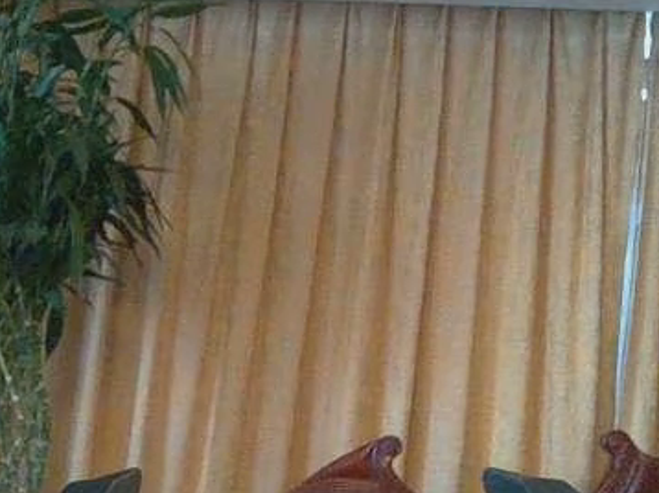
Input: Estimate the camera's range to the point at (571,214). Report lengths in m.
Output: Approx. 2.41 metres
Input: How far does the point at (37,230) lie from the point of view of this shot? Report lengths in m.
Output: Approx. 1.72 metres
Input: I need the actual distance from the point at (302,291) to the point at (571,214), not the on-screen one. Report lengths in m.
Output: Approx. 0.90 metres
